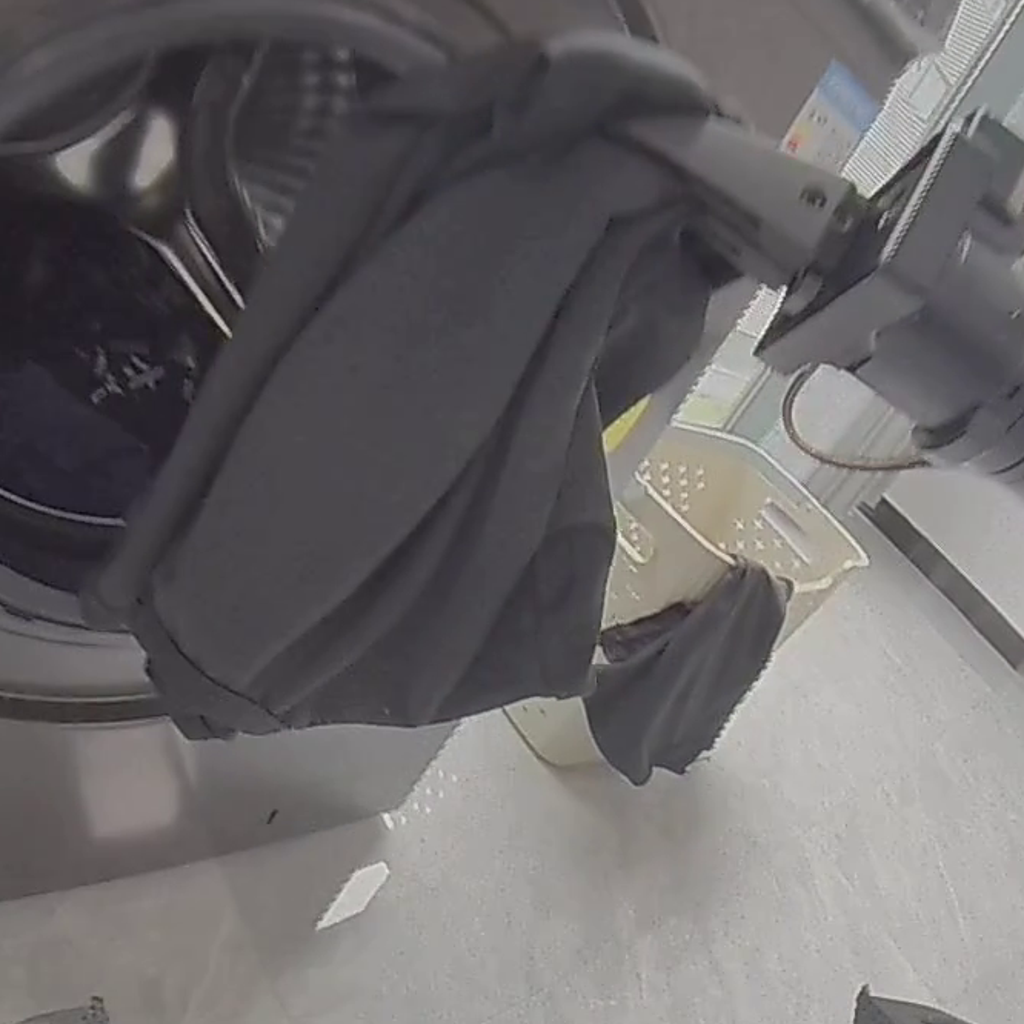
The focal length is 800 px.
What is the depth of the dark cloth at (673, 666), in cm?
82.3
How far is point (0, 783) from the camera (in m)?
0.445
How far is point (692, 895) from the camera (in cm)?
89.9
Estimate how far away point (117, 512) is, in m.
0.467
